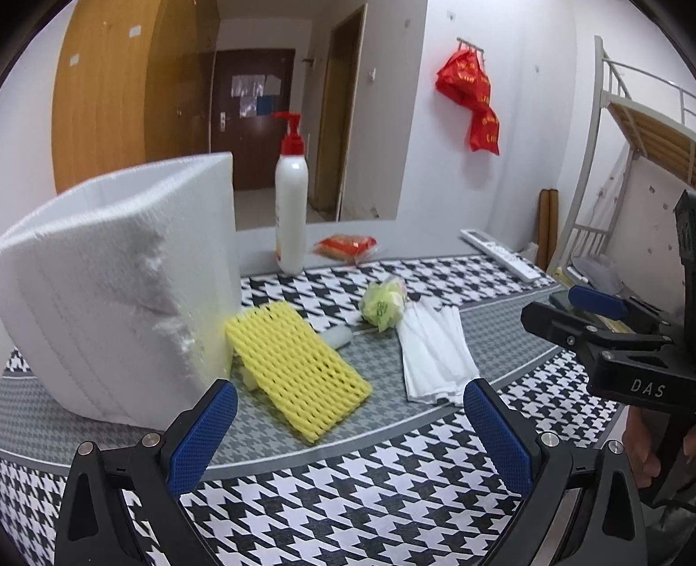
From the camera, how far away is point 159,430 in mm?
147

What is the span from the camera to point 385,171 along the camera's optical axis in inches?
58.32

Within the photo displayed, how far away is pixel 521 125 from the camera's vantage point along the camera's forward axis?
1341 mm

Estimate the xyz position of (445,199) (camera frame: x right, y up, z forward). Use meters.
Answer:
(0.567, 0.495, 1.480)

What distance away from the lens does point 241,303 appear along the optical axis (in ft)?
0.915

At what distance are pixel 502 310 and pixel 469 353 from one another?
13.0 centimetres

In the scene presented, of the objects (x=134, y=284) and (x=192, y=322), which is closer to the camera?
(x=134, y=284)

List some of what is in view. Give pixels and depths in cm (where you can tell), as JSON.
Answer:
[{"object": "white polystyrene box", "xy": [115, 284], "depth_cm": 8.5}, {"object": "yellow foam mesh sleeve", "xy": [298, 369]}]

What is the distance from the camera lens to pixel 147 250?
3.38 inches

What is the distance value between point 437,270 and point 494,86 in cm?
154.6

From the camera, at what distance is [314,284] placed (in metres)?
0.335

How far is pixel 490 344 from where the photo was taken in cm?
26.9

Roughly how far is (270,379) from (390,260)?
0.906ft

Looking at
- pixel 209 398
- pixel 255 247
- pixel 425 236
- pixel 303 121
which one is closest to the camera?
pixel 209 398

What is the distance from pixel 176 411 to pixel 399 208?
4.672 ft

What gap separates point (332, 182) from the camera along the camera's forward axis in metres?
2.746

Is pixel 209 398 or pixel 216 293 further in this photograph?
pixel 216 293

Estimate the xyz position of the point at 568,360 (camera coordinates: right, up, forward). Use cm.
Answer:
(27.6, -9.2, 25.0)
